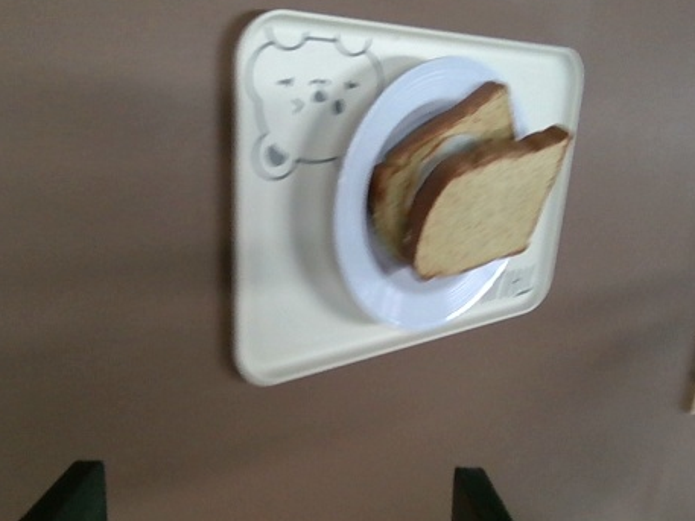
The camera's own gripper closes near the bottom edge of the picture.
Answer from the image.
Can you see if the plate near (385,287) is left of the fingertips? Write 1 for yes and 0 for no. 0
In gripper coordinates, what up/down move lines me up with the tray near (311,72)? 182 millimetres up
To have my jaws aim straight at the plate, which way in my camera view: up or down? up
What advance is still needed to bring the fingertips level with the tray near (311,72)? 264 millimetres
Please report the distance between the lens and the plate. 494 millimetres
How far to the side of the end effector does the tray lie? 5 millimetres right
